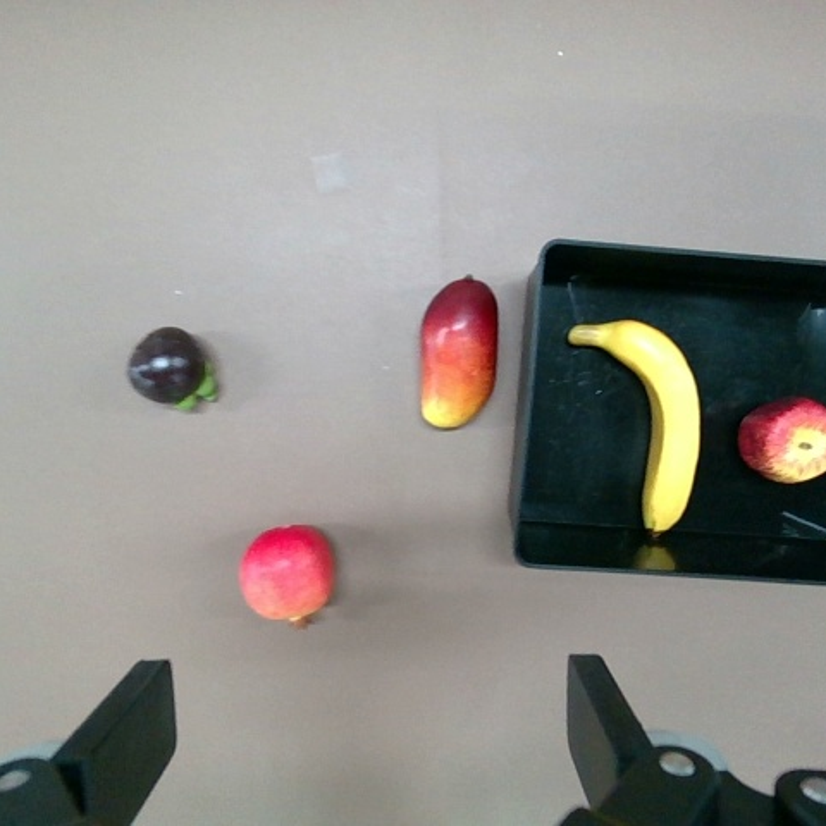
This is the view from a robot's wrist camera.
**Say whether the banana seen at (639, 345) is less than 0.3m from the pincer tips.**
no

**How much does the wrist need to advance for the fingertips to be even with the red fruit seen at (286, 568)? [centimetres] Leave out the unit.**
35.9

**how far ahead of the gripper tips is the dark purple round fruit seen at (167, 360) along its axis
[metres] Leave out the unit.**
0.365

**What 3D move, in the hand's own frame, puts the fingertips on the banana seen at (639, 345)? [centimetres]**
right 18.9 / up 9.0 / forward 38.2

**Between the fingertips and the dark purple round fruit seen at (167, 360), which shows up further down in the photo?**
the fingertips

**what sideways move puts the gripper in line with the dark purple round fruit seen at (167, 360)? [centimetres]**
left 18.5

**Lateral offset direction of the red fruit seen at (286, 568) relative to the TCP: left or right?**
left

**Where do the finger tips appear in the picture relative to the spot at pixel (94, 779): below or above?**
above

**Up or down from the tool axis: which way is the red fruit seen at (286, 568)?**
down

